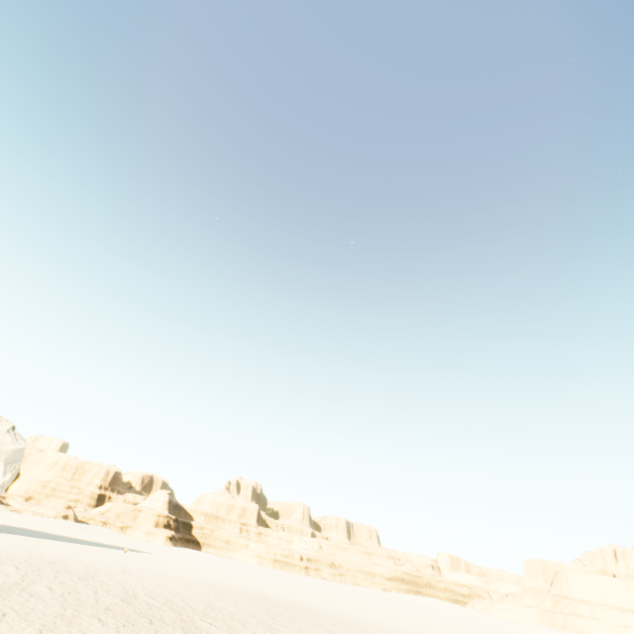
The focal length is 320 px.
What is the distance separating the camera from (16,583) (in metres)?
9.81

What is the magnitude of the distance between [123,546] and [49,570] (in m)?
29.8

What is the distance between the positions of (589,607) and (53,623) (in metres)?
80.5

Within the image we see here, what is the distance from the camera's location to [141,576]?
17.1 m

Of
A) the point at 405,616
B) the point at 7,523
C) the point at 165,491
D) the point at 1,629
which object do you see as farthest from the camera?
the point at 165,491

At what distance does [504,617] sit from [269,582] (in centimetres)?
5705

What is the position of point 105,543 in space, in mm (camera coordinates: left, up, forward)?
(22976, -24591, 34438)

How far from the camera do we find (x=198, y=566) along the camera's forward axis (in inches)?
1264

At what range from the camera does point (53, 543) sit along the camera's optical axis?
23.3m

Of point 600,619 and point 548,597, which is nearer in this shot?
point 600,619

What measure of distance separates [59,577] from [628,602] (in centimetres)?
8586

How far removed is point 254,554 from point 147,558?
5737cm

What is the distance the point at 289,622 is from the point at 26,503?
230 feet

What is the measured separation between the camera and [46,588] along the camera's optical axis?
10016 mm

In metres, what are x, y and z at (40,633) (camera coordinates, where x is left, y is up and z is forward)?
(5.64, -6.45, 6.46)

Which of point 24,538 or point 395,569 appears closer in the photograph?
point 24,538

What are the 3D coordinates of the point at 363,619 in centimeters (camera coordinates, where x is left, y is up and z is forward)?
(-286, -1880, 1969)

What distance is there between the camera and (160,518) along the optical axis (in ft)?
213

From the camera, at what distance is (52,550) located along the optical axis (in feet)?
63.6

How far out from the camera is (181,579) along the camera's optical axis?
19.5 meters

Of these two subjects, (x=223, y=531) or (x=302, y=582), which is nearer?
(x=302, y=582)

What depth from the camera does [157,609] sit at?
34.6 ft

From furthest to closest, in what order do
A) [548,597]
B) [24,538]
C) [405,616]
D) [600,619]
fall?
[548,597]
[600,619]
[405,616]
[24,538]
